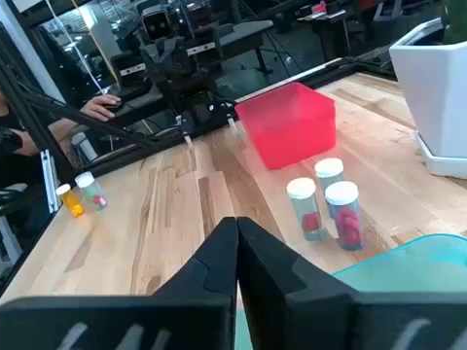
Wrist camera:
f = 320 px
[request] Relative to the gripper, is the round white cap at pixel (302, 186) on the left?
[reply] No
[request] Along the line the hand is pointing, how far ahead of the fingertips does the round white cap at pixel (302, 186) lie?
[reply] 182 mm.
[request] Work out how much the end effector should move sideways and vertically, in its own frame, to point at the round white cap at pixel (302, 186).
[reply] 76 mm right / 59 mm down.
